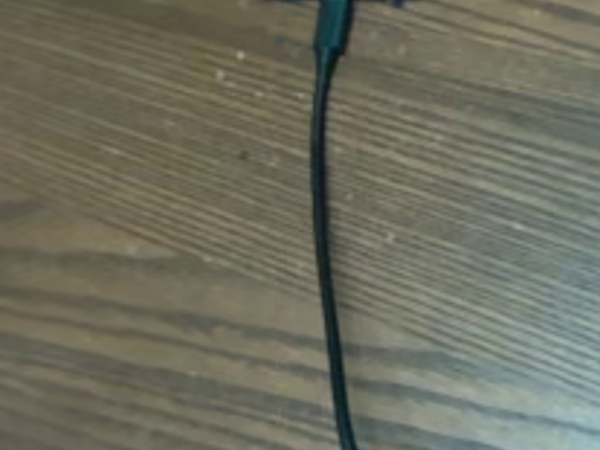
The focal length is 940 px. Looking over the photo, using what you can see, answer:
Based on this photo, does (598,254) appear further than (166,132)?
No

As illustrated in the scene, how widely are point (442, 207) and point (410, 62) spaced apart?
0.186ft

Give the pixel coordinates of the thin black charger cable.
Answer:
(323,245)

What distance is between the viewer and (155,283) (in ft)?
1.149

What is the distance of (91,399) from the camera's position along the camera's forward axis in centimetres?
34.6

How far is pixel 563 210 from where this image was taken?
0.297m

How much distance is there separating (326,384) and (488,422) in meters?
0.056

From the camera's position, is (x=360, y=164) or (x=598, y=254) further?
(x=360, y=164)

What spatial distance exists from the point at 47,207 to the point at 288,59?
113 millimetres

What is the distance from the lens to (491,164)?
31.2cm

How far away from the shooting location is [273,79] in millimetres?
357

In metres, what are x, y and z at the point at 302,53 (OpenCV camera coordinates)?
(0.002, -0.064, 0.355)

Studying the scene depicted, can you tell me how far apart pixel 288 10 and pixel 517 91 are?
99 millimetres

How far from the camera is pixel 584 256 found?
0.291 m

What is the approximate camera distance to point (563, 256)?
293 millimetres

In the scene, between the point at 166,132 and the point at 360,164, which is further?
the point at 166,132

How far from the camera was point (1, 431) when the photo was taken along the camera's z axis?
14.10 inches

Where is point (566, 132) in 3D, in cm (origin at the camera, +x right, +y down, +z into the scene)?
(8.8, -3.0, 30.5)
